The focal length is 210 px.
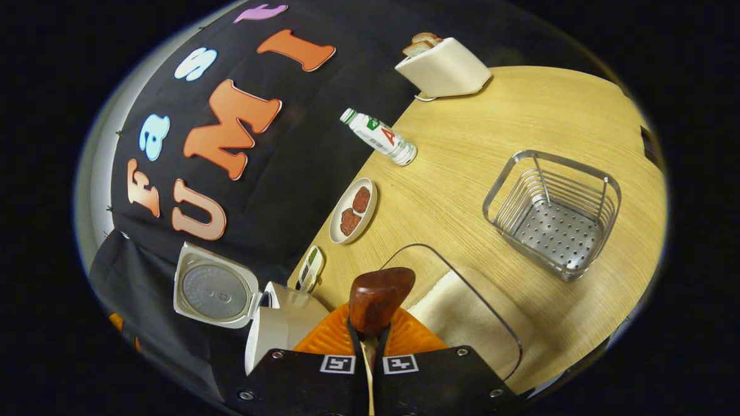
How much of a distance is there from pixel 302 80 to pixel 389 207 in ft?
2.016

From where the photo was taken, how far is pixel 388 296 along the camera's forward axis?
0.294ft

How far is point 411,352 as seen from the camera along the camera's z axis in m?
0.073

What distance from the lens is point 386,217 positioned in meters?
0.434

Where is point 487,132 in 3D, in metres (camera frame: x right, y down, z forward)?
(0.206, -0.152, 0.285)

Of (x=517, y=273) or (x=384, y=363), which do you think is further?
(x=517, y=273)

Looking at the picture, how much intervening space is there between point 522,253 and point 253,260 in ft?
3.370

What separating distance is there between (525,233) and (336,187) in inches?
28.96

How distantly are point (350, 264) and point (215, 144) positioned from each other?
2.306 feet

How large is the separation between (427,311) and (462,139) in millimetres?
340

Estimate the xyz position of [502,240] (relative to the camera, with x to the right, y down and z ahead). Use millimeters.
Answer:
(155, 41, 196)

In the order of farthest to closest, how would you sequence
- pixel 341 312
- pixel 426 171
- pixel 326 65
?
pixel 326 65 > pixel 426 171 > pixel 341 312

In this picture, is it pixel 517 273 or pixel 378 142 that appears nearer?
pixel 517 273

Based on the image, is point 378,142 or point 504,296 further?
point 378,142

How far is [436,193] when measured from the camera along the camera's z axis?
33.7 centimetres

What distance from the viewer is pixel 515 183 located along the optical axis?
0.209m

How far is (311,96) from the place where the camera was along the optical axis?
2.000 feet

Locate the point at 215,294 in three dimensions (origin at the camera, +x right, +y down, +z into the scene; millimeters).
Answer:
(-437, 274, 389)

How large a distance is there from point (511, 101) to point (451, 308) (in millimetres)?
402

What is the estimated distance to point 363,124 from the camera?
15.30 inches

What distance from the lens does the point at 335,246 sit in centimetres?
58.7

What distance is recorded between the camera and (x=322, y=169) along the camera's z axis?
76.4 centimetres

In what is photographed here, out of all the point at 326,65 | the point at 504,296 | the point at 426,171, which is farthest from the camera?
the point at 326,65
